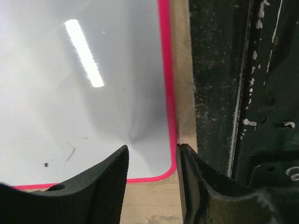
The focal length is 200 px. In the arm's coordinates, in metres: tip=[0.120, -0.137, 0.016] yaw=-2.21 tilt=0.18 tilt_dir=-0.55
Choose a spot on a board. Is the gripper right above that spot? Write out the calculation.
Board: pixel (59, 93)
Where the gripper would land: (156, 139)
Error right in the picture ≈ -0.061 m
Error up in the picture ≈ 0.042 m
Picture right, in the arm's axes = (cos(yaw), sin(yaw)) = (cos(-2.21), sin(-2.21)) = (-0.597, -0.803)
Picture up, in the arm's axes = (-sin(yaw), cos(yaw)) = (0.803, -0.597)
Move = error right × picture right + error up × picture up = -0.061 × (-0.597, -0.803) + 0.042 × (0.803, -0.597) = (0.070, 0.024) m
Goal = tip + move = (0.120, -0.137) + (0.070, 0.024) = (0.190, -0.113) m
Length of the move = √(0.070² + 0.024²) = 0.074 m
Lined up (within 0.02 m)? 0.074 ≥ 0.02, so no
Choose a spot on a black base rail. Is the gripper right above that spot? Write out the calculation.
Black base rail: pixel (269, 93)
Where the gripper would land: (156, 139)
Error right in the picture ≈ 0.075 m
Error up in the picture ≈ 0.040 m
Picture right, in the arm's axes = (cos(yaw), sin(yaw)) = (cos(-2.21), sin(-2.21)) = (-0.597, -0.803)
Picture up, in the arm's axes = (-sin(yaw), cos(yaw)) = (0.803, -0.597)
Move = error right × picture right + error up × picture up = 0.075 × (-0.597, -0.803) + 0.040 × (0.803, -0.597) = (-0.013, -0.084) m
Goal = tip + move = (0.120, -0.137) + (-0.013, -0.084) = (0.107, -0.221) m
Length of the move = √((-0.013)² + (-0.084)²) = 0.085 m
Lined up (within 0.02 m)? 0.085 ≥ 0.02, so no
